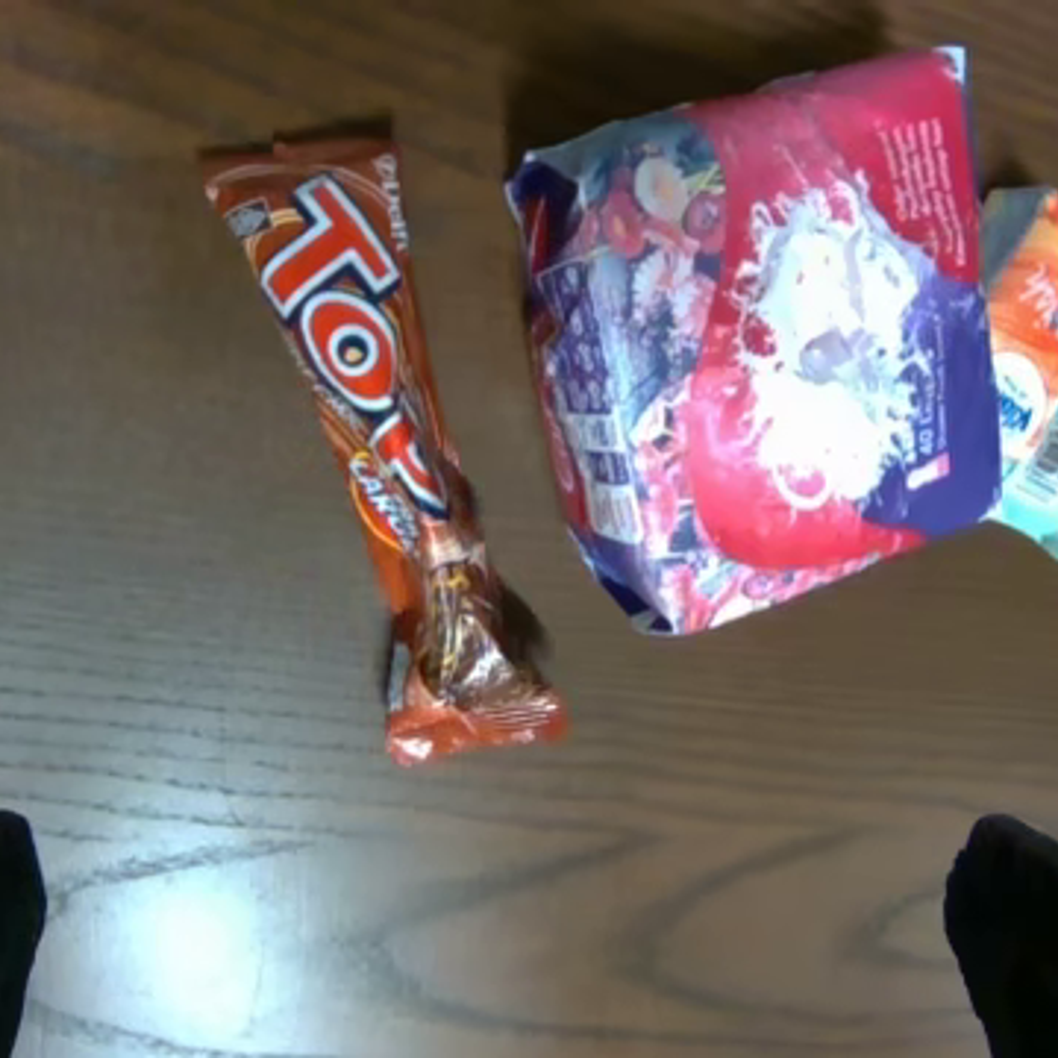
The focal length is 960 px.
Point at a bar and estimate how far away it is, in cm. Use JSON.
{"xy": [383, 442], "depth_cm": 24.2}
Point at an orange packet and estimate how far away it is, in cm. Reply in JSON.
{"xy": [1050, 324], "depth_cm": 29.8}
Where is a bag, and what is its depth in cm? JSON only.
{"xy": [765, 351], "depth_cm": 23.3}
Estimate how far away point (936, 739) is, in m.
0.358
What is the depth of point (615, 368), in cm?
23.2
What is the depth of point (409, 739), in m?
0.272
